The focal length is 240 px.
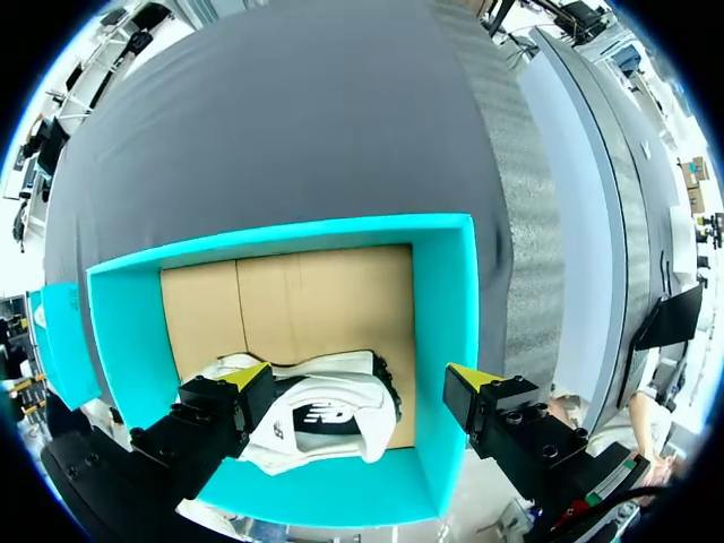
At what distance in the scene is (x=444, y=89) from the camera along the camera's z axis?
259mm

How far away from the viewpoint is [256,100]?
0.26 metres

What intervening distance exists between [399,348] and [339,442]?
0.417ft

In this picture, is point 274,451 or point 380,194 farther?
point 380,194

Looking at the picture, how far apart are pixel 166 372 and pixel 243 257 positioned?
0.22m

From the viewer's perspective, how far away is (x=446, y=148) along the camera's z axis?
263mm

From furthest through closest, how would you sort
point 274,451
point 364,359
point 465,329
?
1. point 364,359
2. point 274,451
3. point 465,329

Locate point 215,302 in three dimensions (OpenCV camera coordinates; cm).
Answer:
(-18.5, 3.2, 26.4)

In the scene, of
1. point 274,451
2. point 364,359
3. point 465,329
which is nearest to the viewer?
point 465,329

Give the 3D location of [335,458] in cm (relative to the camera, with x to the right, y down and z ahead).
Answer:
(-3.5, 25.3, 26.2)

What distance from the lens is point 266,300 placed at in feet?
0.87

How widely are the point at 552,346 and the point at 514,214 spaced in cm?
22.3

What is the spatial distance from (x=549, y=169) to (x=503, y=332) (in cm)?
27.5

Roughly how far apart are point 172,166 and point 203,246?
27.8 centimetres

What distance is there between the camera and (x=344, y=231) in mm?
129

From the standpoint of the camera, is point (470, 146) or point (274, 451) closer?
point (274, 451)

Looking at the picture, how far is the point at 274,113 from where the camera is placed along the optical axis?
0.26 metres

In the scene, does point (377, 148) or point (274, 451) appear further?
point (377, 148)

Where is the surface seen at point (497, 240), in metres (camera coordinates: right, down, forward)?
(0.175, -0.047, 0.268)

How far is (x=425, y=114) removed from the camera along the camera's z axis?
261 mm

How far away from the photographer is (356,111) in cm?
26.0

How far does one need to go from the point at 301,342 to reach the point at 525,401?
9.58 inches

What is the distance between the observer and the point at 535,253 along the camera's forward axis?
0.898ft
